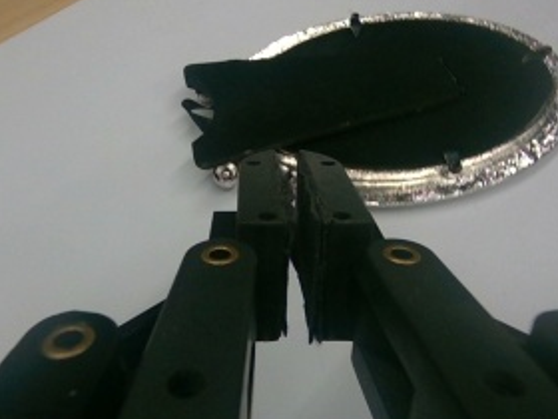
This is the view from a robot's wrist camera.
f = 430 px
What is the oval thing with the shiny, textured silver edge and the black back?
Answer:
It looks like an oval picture frame or stand mirror lying face down.
Judging by depth only, is pixel [278, 146] nearer to the viewer than pixel [311, 14]? True or false?
Answer:
True.
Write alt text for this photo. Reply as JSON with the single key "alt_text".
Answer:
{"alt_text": "A black robot gripper in front of an oval object with a shiny silver rim, lying on a white surface."}
What distance is the small silver ball at [226, 174] from the camera at? Report lengths in cm. Number only.
Answer:
19.4
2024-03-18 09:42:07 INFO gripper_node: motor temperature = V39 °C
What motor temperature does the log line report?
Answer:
The log line reports a motor temperature of V39 °C.
What's the distance to pixel [90, 38] from the camera position? Report lengths in cm. Number only.
Answer:
26.1
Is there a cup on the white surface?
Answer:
No, no cup is visible.
